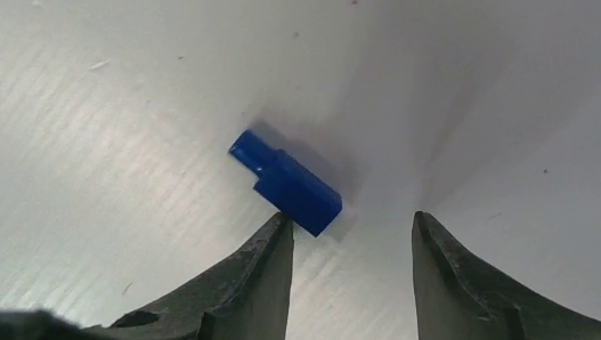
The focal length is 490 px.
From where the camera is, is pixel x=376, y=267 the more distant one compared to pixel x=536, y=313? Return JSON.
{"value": true}
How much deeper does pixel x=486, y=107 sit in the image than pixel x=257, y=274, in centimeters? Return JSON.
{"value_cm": 4.4}
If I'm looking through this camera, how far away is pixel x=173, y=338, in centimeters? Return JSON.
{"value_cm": 6.2}
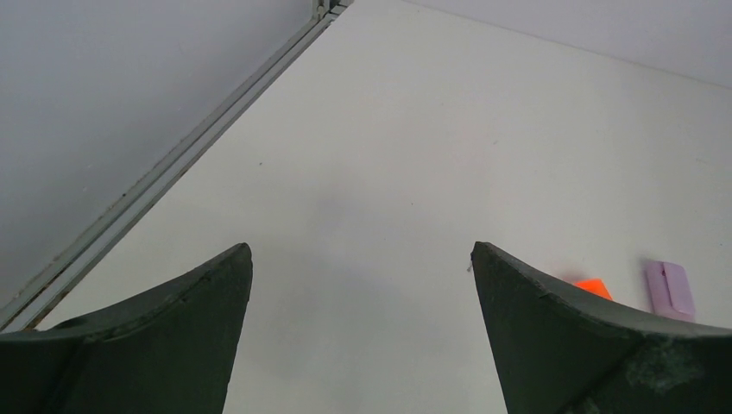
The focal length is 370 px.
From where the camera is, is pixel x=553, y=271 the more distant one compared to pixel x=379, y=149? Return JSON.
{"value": false}
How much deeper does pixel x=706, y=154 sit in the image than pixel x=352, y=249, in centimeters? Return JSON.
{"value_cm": 12.2}
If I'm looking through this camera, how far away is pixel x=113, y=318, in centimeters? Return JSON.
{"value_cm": 7.7}
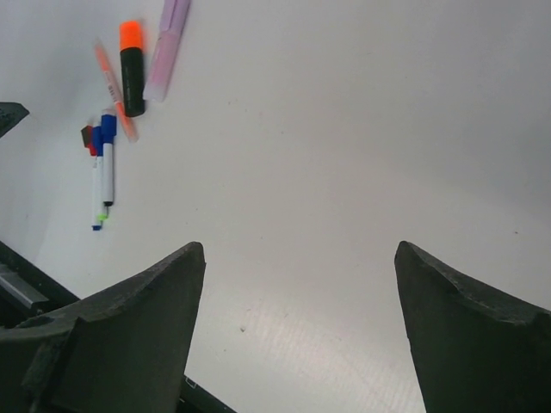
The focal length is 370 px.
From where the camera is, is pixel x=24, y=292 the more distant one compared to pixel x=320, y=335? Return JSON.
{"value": true}
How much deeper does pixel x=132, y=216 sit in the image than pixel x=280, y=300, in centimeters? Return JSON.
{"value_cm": 9.7}
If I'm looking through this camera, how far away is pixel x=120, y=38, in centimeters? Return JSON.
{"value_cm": 42.6}
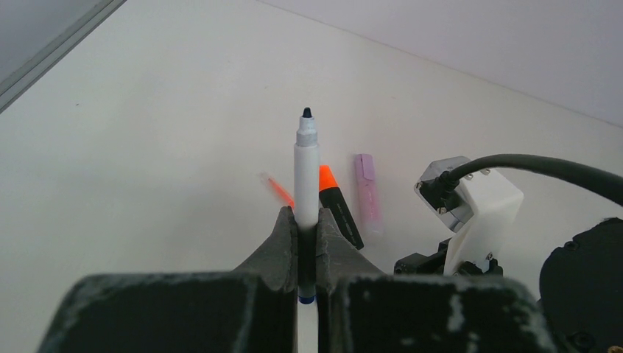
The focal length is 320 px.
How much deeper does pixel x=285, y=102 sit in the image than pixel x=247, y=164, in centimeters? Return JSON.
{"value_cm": 8.7}
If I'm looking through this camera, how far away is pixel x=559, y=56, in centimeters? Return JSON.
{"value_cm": 63.2}
